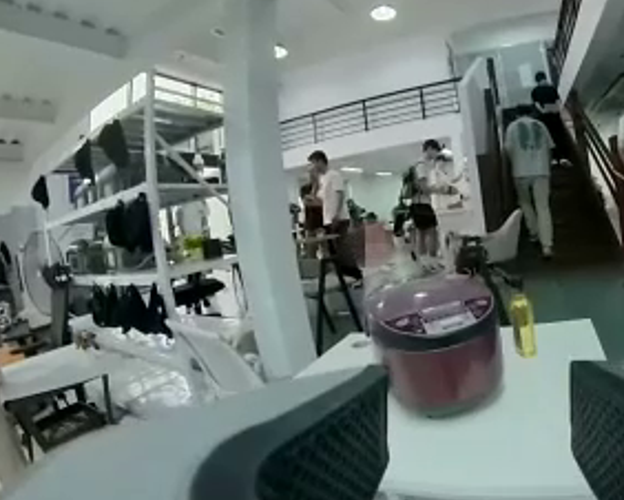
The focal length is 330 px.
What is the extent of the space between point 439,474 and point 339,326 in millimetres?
2445

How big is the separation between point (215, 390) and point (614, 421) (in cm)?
154.2

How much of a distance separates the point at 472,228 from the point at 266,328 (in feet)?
7.56

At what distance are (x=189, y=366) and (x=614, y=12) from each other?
3.76 meters

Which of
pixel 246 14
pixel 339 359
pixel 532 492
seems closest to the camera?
pixel 532 492

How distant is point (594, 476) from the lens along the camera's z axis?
0.06m

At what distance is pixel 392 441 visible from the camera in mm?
570

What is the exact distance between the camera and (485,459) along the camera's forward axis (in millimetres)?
440

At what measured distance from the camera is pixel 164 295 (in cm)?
168.2

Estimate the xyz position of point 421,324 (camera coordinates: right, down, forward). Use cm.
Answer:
(17.2, 12.7, 53.6)

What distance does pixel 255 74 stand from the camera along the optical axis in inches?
71.54

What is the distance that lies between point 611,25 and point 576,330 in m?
3.00

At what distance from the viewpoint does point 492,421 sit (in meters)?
0.51

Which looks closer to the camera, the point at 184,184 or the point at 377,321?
the point at 377,321

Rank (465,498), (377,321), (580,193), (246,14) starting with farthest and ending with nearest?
1. (580,193)
2. (246,14)
3. (377,321)
4. (465,498)

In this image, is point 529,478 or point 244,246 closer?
point 529,478

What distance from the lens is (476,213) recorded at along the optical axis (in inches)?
114.46

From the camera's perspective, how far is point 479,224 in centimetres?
290.7

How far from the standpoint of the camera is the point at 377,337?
1.967ft

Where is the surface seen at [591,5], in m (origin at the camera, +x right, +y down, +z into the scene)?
(2.196, -2.176, 1.689)

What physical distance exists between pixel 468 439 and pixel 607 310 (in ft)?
6.48

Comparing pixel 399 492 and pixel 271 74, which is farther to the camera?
pixel 271 74

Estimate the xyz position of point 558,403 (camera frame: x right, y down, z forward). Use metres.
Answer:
(0.414, 0.308, 0.475)
